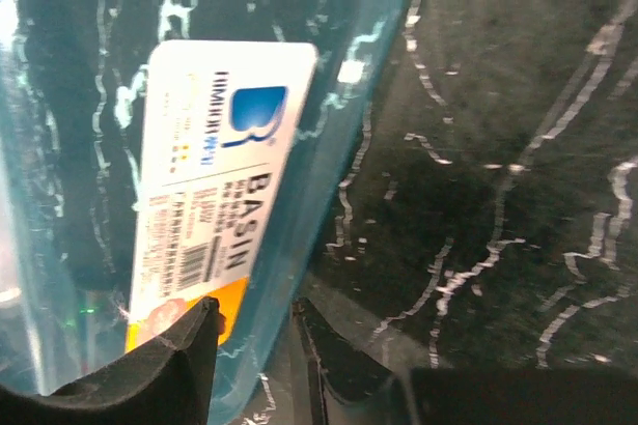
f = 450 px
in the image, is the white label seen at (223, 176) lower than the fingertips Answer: no
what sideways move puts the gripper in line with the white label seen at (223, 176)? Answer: left by 0.6 cm
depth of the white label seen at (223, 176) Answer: about 12.2 cm
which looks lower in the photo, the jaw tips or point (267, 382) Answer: point (267, 382)
